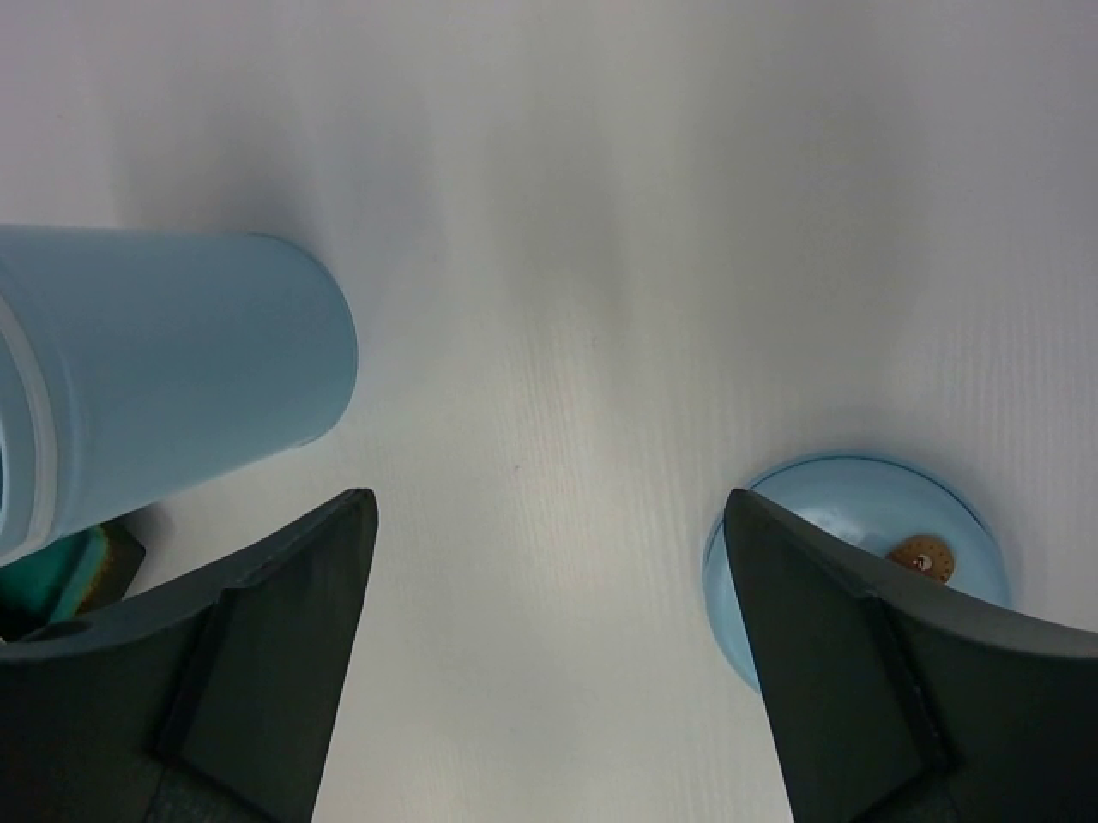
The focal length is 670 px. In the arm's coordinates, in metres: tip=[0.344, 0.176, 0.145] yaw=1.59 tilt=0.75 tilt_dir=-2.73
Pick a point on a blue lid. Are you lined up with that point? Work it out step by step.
Blue lid: pixel (870, 501)
Where the gripper would land, going straight down: (662, 408)
Gap right in the image ≈ 0.079 m
Gap up in the image ≈ -0.027 m
Image right, in the arm's axes = (cos(yaw), sin(yaw)) = (cos(1.59), sin(1.59)) = (-0.019, 1.000)
Image up, in the arm's axes = (-sin(yaw), cos(yaw)) = (-1.000, -0.019)
Move = gap right × image right + gap up × image up = 0.079 × (-0.019, 1.000) + (-0.027) × (-1.000, -0.019) = (0.025, 0.080) m
Goal = tip + move = (0.344, 0.176) + (0.025, 0.080) = (0.369, 0.256) m
Length of the move = √(0.025² + 0.080²) = 0.084 m
Lined up (within 0.02 m)? 0.084 ≥ 0.02, so no
